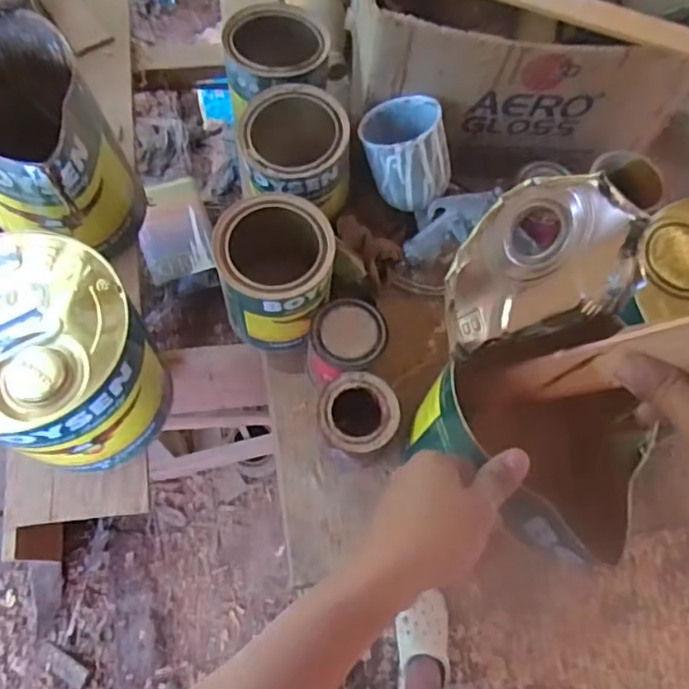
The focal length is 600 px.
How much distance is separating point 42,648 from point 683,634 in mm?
1324

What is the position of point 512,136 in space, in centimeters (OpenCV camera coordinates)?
(17.7, -21.9, 63.8)

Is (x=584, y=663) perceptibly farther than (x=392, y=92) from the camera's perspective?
Yes

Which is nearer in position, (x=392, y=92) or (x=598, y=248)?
(x=598, y=248)

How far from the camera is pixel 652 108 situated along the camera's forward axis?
61.6cm

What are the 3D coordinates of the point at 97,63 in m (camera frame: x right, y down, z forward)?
(-0.319, -0.363, 0.780)

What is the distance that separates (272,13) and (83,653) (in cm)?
124.6

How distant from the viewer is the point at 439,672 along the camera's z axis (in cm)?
115.4

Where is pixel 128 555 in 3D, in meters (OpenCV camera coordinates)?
(-0.428, 0.418, 1.197)

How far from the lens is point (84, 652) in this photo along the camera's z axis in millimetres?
1244

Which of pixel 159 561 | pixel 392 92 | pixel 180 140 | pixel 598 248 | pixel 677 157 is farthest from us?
pixel 677 157

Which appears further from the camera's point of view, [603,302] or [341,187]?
[341,187]

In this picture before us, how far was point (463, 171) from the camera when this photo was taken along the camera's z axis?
0.711m

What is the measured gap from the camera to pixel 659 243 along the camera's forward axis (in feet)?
1.523

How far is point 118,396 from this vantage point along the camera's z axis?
0.492 m

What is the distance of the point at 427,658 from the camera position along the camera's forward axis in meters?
1.151

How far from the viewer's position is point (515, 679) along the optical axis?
1.193 metres

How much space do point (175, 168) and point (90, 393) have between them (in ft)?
3.711

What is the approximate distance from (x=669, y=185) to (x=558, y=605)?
113.9 cm

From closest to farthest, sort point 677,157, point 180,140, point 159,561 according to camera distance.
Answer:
point 159,561 → point 180,140 → point 677,157

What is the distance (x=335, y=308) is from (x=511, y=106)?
0.871 feet

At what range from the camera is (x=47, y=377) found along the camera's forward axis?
0.454m

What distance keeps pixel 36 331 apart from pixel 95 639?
104.6 cm
